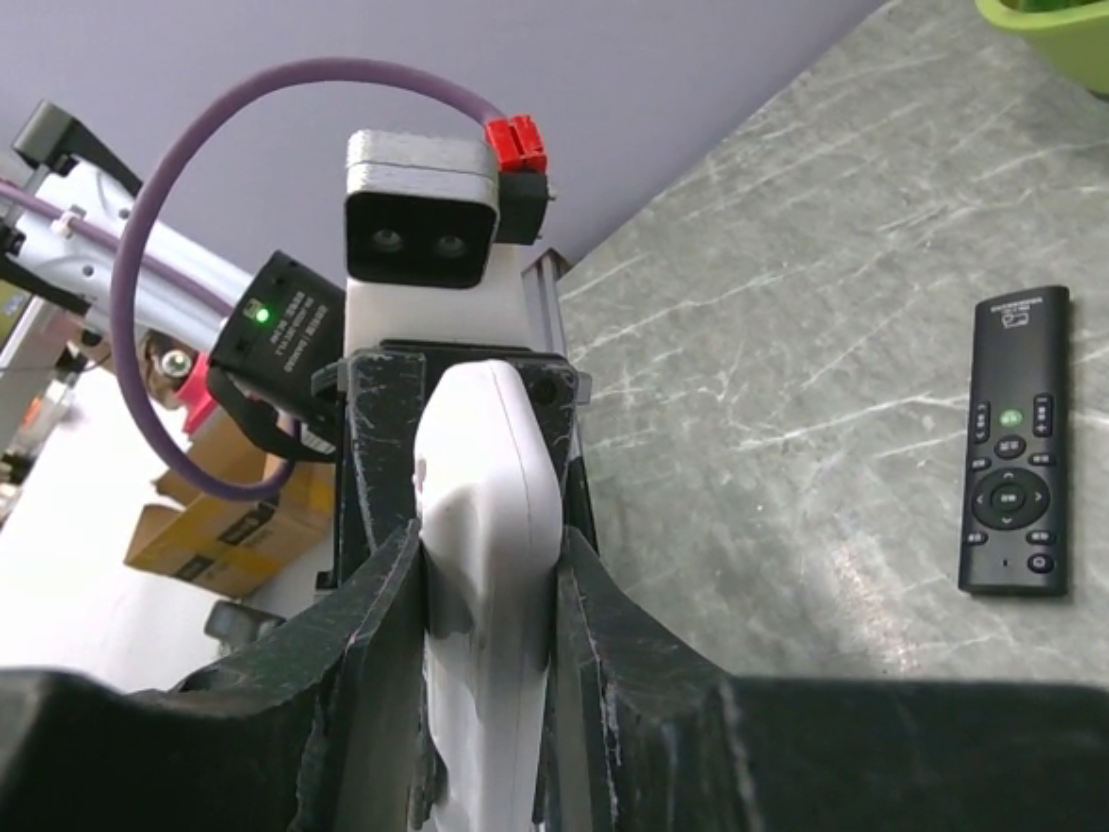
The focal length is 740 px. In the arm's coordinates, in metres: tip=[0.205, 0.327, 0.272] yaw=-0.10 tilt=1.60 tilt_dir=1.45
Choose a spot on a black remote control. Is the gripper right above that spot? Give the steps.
Black remote control: at (1015, 504)
Going straight down, the gripper lands at: (973, 817)
Error right in the picture: about 0.067 m
Error up in the picture: about 0.108 m
Picture right, in the arm's axes = (cos(yaw), sin(yaw)) = (cos(-0.10), sin(-0.10)) = (0.995, -0.100)
Picture up, in the arm's axes = (-sin(yaw), cos(yaw)) = (0.100, 0.995)
Move = error right * picture right + error up * picture up = 0.067 * (0.995, -0.100) + 0.108 * (0.100, 0.995) = (0.077, 0.101) m
Goal = tip + move = (0.205, 0.327) + (0.077, 0.101) = (0.282, 0.428) m
Length of the move = sqrt(0.077^2 + 0.101^2) = 0.127 m
Lined up (within 0.02 m)? 0.127 >= 0.02, so no
